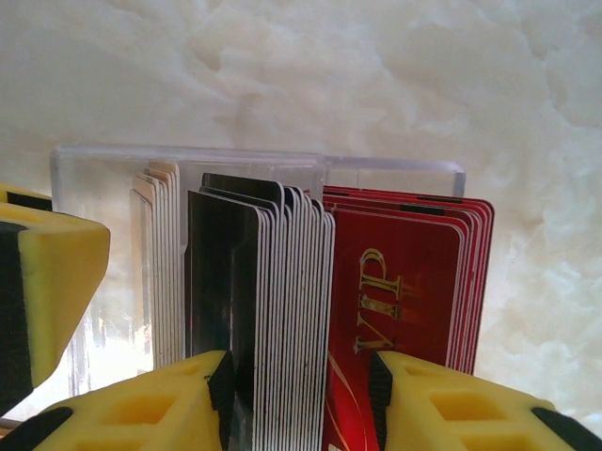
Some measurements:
As the crow flies, the credit cards @ (283, 272) to the black cards @ (221, 283) is 2.0 cm.
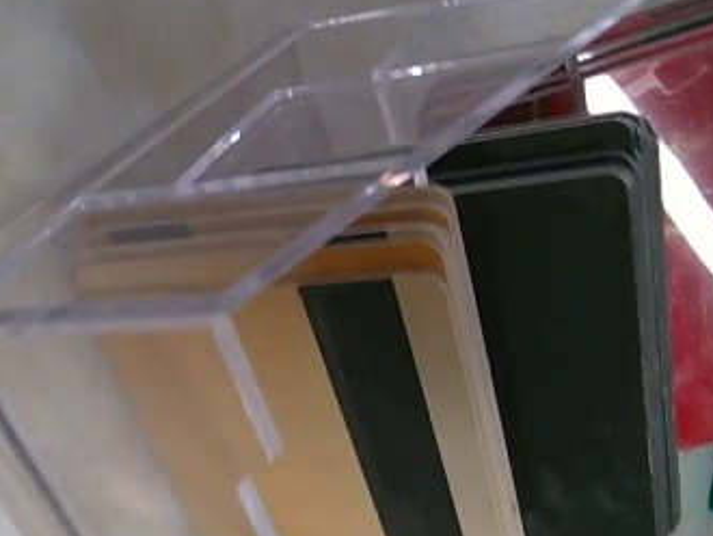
As the crow flies, pixel (625, 383) to pixel (230, 212) is 6.4 cm.
